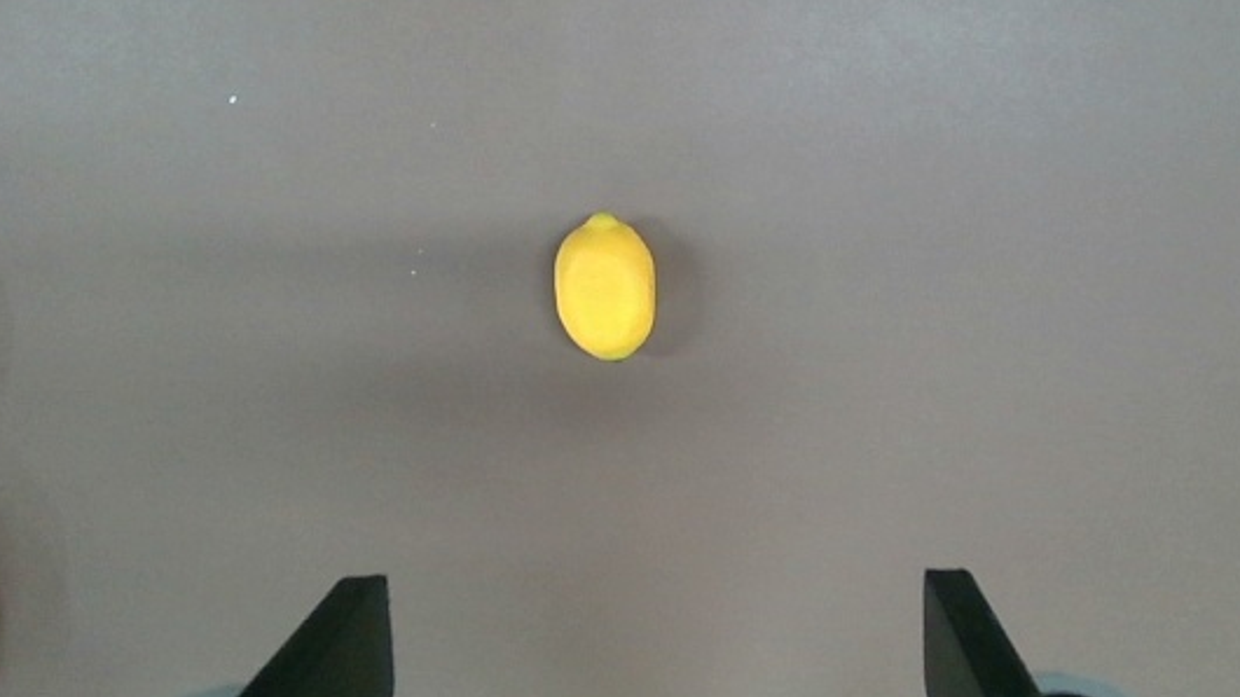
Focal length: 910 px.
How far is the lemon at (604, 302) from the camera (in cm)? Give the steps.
Physical span ≈ 8.8 cm
Endpoints: (604, 214), (604, 359)
Apparent span = 359 - 214 = 145 px
Distance from the camera = focal length · physical span / apparent span = 910 · 8.8 / 145 = 55.2 cm
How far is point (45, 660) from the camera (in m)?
0.653
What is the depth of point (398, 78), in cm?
57.8
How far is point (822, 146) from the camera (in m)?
0.574
